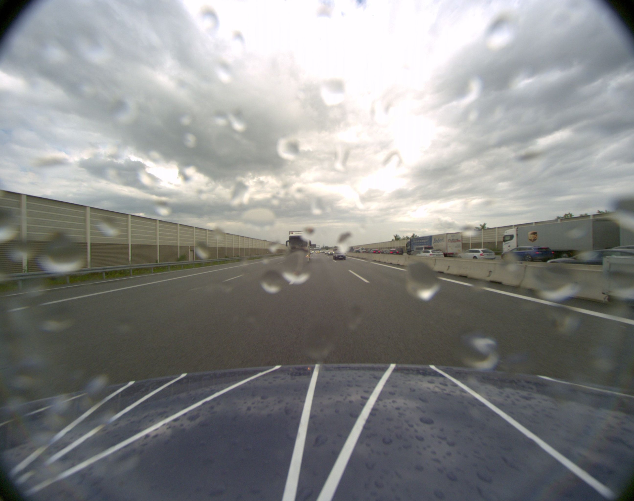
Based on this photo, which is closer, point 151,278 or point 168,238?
point 151,278

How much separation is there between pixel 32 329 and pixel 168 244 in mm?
26642

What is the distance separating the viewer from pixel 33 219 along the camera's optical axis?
15053mm

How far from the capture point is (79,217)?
1792cm

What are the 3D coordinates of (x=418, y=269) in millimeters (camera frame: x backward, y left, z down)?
(-15727, -7100, 1148)

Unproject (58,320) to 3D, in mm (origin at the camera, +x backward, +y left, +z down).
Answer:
(-5862, 6846, 1784)

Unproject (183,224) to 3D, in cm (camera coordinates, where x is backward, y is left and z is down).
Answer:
(-3157, 1911, -407)

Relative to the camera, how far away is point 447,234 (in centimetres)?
3578

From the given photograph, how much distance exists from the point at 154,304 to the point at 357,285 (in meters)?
7.69

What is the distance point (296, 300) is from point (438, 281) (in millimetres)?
7218

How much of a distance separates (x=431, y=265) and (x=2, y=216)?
2672cm

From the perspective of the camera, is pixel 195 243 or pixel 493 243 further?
pixel 493 243

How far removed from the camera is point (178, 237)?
30.4m

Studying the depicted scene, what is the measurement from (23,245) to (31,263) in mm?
1228

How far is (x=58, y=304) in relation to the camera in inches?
310

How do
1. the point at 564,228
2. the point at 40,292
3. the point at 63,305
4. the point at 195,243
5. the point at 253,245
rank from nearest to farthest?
1. the point at 63,305
2. the point at 40,292
3. the point at 564,228
4. the point at 195,243
5. the point at 253,245

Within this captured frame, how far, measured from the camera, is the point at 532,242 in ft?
84.4

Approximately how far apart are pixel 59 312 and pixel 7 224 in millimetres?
13920

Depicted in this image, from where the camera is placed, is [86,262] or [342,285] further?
[86,262]

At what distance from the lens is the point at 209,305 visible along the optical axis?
7.02 meters

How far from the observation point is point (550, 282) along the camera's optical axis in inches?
116

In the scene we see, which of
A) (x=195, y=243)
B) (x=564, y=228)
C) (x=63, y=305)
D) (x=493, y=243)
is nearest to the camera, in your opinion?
(x=63, y=305)

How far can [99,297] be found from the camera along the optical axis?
892 cm
